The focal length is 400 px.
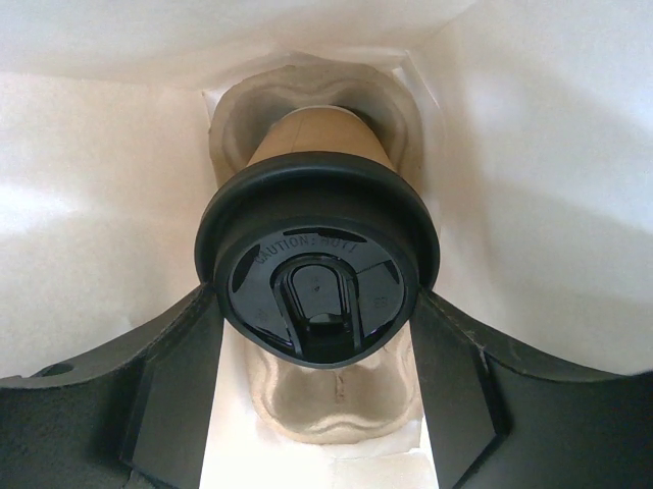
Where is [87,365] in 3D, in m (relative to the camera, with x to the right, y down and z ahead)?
(-0.046, 0.023, 0.076)

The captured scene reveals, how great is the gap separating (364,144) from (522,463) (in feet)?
0.390

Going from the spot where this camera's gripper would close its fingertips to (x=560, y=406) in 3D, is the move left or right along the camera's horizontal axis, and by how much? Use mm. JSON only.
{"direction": "right", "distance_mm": 35}

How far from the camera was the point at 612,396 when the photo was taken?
4.5cm

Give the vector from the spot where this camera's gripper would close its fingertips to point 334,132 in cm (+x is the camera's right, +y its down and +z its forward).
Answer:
(0.6, -6.2, 0.4)

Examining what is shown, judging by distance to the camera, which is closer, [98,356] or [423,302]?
[98,356]

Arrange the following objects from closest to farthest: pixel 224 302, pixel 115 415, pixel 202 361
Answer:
pixel 115 415
pixel 202 361
pixel 224 302

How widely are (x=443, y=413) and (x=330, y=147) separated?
0.295ft

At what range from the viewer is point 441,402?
107mm

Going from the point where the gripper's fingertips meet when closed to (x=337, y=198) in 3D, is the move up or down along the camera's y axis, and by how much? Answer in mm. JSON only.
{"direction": "up", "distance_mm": 33}

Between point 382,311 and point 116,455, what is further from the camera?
point 382,311

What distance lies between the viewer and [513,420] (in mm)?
67

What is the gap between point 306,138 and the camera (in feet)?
0.485

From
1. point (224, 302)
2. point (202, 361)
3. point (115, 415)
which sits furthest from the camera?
point (224, 302)

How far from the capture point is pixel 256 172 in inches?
4.87

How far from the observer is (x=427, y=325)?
0.121 meters

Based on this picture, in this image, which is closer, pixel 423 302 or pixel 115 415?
pixel 115 415

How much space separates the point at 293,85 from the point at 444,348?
0.445 ft

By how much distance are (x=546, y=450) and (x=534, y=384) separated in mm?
10

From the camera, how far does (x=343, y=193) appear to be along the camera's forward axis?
0.403 feet

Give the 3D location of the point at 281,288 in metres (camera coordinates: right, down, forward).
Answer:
(-0.015, 0.014, 0.133)

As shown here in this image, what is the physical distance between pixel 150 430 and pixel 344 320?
75mm

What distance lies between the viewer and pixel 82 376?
2.65 inches

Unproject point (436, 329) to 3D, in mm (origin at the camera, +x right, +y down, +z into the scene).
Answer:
(30, 23, 111)

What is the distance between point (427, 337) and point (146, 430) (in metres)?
0.079

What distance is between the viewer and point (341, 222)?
116 millimetres

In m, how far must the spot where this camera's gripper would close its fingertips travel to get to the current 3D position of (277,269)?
0.027
